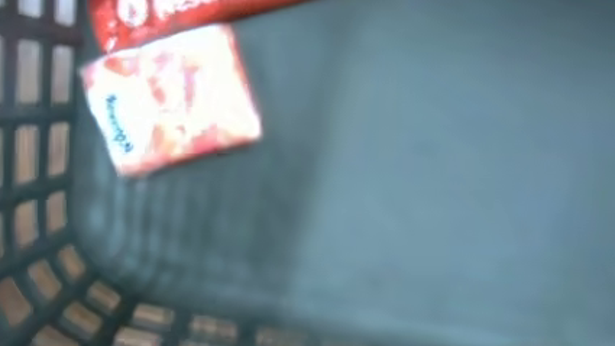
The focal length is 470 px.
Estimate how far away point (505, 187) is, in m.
0.26
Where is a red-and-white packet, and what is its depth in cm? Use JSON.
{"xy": [167, 89], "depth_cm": 21.6}
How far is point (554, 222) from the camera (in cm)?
26.0
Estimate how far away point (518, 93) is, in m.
0.24
